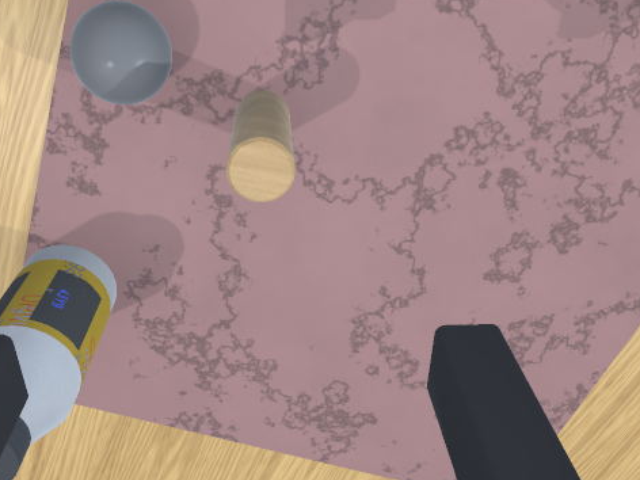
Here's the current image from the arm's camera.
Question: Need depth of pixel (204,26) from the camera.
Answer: 261 millimetres.

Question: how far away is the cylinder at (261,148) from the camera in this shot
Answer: 216 millimetres.

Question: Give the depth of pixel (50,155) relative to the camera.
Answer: 281 millimetres.

